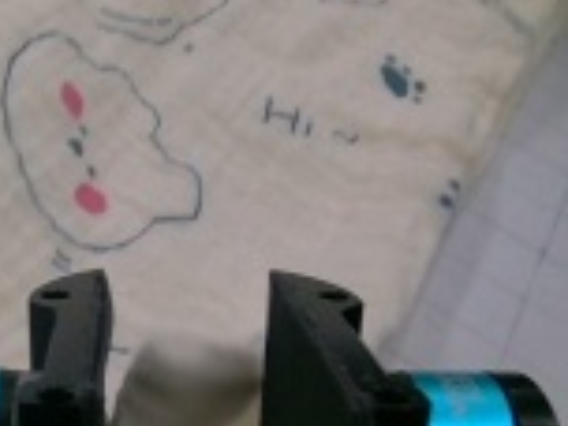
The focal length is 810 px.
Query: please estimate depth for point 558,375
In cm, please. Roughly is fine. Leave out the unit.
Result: 20
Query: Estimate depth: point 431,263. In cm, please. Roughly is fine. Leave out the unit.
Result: 21
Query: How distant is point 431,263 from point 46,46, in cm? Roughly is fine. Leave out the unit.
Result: 11
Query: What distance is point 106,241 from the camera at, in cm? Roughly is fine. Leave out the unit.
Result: 17
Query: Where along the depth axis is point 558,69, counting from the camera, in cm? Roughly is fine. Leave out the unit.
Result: 30
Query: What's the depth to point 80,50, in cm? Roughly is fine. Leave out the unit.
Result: 20
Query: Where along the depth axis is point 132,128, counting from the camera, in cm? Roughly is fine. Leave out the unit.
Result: 20
